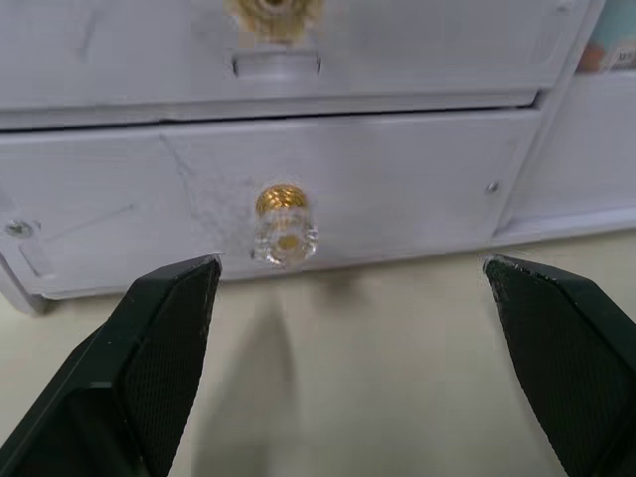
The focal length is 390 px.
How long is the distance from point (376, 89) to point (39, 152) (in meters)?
0.082

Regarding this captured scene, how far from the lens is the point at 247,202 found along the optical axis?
0.368 feet

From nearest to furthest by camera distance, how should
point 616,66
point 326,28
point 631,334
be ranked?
point 631,334, point 326,28, point 616,66

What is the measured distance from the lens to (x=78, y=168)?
0.313ft

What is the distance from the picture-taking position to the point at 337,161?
10.9 cm

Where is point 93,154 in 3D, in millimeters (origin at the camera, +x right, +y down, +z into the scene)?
(-54, -20, 94)

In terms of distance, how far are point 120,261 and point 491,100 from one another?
118 millimetres

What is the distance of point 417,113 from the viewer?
10.6cm

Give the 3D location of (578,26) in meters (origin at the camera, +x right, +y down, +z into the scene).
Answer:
(0.067, -0.054, 0.099)

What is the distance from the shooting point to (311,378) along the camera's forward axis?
11.7 centimetres

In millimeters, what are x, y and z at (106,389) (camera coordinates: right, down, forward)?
(-30, 22, 54)

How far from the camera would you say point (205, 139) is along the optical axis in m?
0.097

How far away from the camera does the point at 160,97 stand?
0.289 ft

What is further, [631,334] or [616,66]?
[616,66]

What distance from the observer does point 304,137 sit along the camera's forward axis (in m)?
0.102

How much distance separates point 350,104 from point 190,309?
62 mm

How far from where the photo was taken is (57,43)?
78 mm

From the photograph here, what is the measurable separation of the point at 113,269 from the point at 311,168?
0.069m

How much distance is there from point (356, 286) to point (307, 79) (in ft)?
0.250

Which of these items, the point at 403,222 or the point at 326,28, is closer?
the point at 326,28

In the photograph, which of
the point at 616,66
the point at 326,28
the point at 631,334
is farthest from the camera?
the point at 616,66

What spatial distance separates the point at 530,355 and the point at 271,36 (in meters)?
0.088
